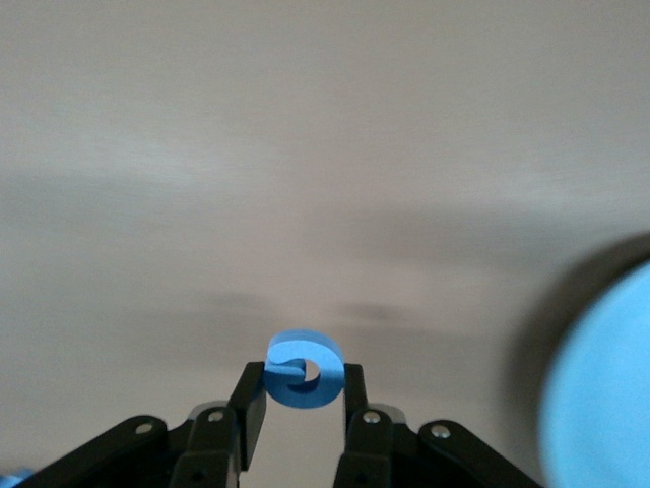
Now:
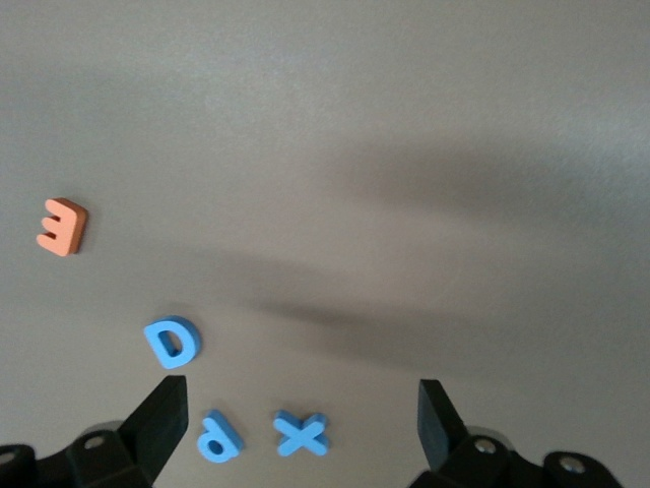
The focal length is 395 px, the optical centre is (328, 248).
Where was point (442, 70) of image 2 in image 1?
[87, 132]
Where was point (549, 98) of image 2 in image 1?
[180, 146]
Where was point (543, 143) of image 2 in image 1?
[185, 184]
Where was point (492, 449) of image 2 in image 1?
on the gripper
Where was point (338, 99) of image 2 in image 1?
[5, 163]
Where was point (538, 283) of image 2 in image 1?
[215, 307]
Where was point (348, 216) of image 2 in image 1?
[35, 266]
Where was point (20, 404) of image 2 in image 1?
out of view
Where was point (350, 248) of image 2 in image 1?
[44, 296]
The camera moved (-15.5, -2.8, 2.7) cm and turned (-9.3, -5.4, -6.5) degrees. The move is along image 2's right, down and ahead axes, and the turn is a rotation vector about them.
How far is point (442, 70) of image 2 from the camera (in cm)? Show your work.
In image 1: (87, 132)
Lens distortion: small
Corrected for the turn = (87, 132) rotated by (9.3, 5.4, 6.5) degrees = (140, 41)
Parallax in x = 140 - 442 = -302 px
Pixels from centre = 140 - 328 = -188 px
Depth = (focal length * move right - pixels from centre * move ahead) / parallax = (395 * (-15.5) - (-188) * 2.7) / (-302) = (-6122.5 - (-507.6)) / (-302) = -5614.9 / (-302) = 18.6 cm
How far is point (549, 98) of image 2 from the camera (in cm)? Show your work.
In image 1: (180, 146)
Lens distortion: small
Corrected for the turn = (180, 146) rotated by (9.3, 5.4, 6.5) degrees = (230, 63)
Parallax in x = 230 - 549 = -319 px
Pixels from centre = 230 - 328 = -98 px
Depth = (focal length * move right - pixels from centre * move ahead) / parallax = (395 * (-15.5) - (-98) * 2.7) / (-319) = (-6122.5 - (-264.6)) / (-319) = -5857.9 / (-319) = 18.4 cm
